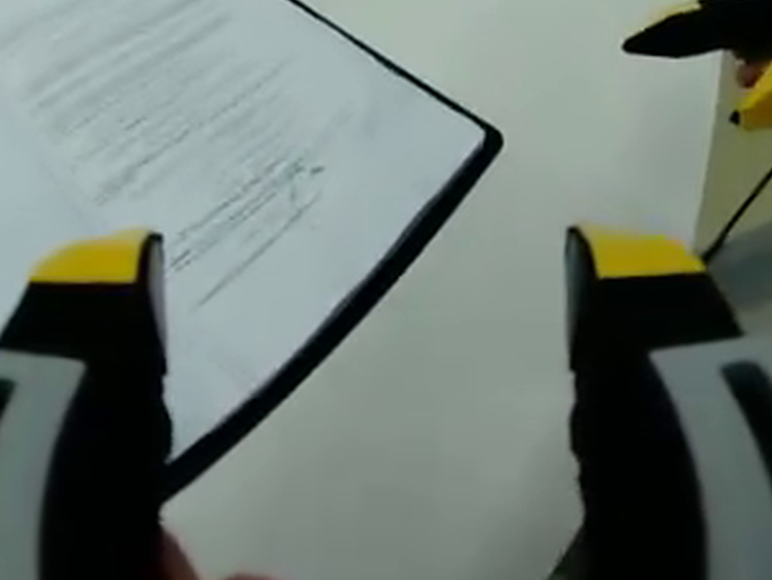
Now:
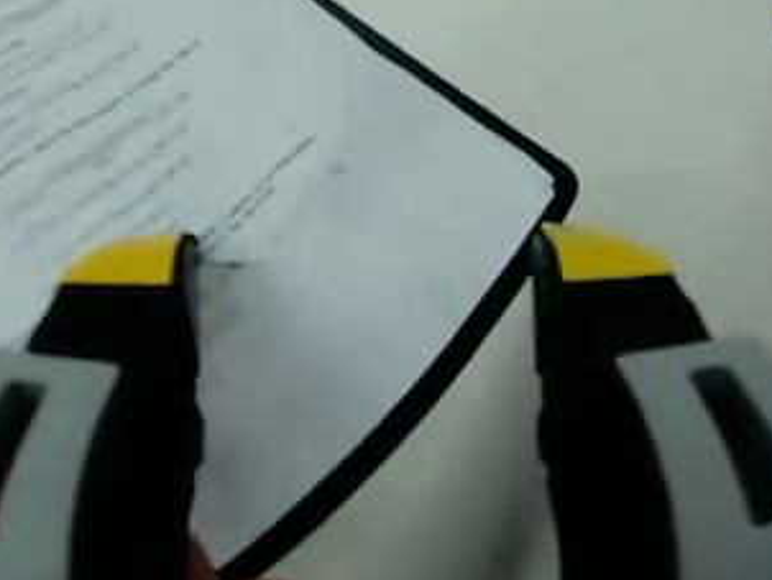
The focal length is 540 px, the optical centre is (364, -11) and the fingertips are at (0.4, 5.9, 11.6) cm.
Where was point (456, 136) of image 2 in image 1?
[427, 115]
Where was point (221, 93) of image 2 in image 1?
[300, 90]
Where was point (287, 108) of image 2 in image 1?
[335, 100]
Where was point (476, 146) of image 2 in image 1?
[440, 120]
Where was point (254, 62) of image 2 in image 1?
[316, 74]
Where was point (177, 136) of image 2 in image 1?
[280, 112]
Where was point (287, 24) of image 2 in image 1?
[332, 53]
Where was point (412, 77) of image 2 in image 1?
[407, 82]
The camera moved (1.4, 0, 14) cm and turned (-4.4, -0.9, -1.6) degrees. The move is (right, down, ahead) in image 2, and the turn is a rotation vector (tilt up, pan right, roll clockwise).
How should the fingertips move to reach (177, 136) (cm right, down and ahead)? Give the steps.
In image 1: (280, 112)
Lens distortion: too large to triangulate
Depth ≈ 14.5 cm
Right of the camera ≈ -5.4 cm
Down from the camera ≈ 4.2 cm
Offset = (right, down, depth) − fingertips = (-5.4, 4.2, 14.5) − (0.4, 5.9, 11.6) = (-5.8, -1.7, 2.9) cm
Is that point where the fingertips would close? no
